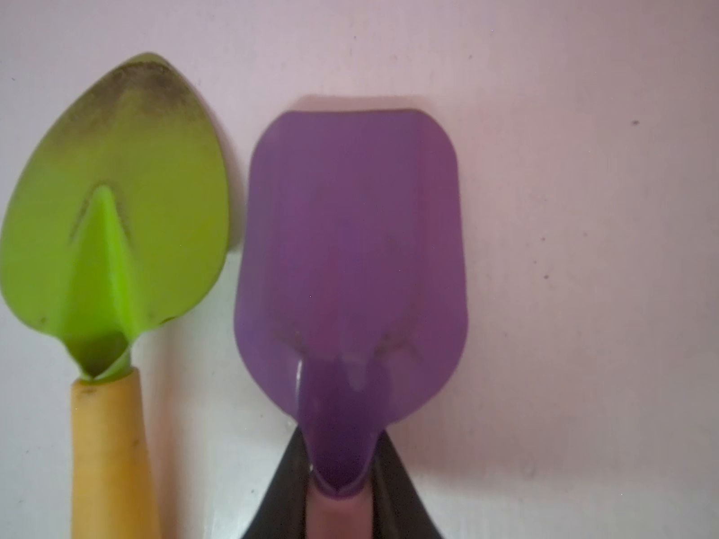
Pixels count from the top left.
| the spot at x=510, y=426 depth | 9.8 centimeters |
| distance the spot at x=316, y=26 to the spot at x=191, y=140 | 6.0 centimeters |
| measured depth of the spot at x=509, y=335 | 9.9 centimeters |
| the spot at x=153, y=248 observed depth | 8.9 centimeters |
